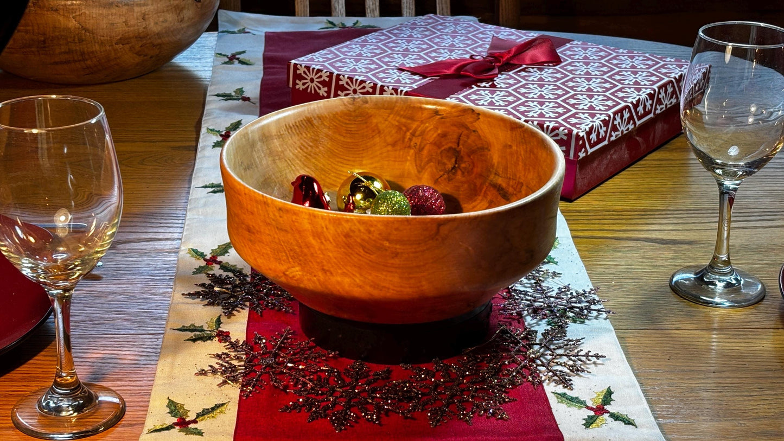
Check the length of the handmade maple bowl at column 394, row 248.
About 21.7 centimeters.
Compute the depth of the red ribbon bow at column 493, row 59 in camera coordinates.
About 125.6 centimeters.
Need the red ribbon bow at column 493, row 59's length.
About 16.3 centimeters.
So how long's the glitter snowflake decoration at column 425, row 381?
About 28.0 centimeters.
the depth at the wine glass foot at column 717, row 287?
About 94.5 centimeters.
